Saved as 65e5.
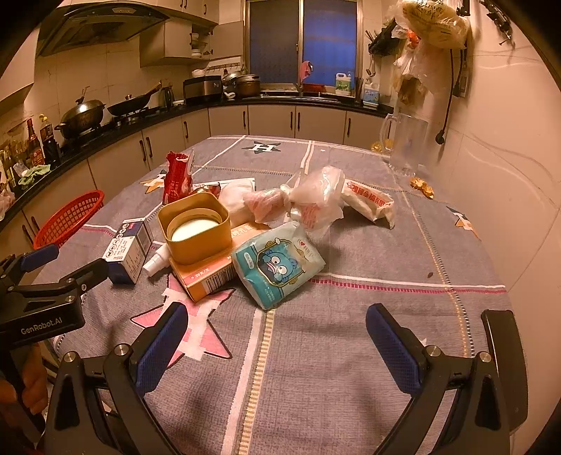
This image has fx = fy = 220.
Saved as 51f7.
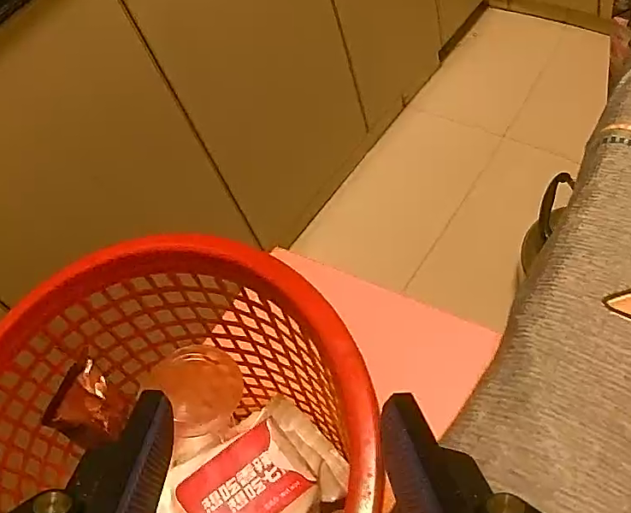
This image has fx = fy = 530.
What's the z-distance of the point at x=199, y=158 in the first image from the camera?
around 471mm
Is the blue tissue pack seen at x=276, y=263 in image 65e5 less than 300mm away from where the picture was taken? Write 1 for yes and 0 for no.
1
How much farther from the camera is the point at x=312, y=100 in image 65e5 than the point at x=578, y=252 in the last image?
1134mm
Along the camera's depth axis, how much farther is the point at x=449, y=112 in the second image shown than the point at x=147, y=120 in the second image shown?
around 559mm
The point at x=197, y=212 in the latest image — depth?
around 866mm
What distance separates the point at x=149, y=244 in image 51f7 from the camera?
around 224mm
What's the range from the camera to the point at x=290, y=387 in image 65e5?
around 128mm
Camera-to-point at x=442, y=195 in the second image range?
around 1129mm
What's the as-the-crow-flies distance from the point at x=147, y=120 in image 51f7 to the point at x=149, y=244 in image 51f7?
around 546mm
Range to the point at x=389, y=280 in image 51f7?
around 1041mm
